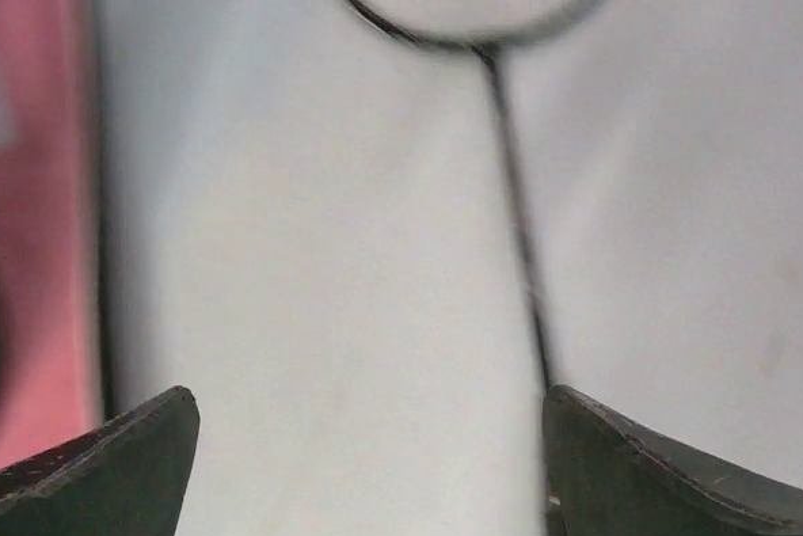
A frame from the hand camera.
- Check: the pink cloth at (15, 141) lies to the left of the end effector? (yes/no)
- yes
- How far is it, along the gripper's heading, from the fingertips to the pink cloth? Tell me briefly.
- 208 millimeters forward.
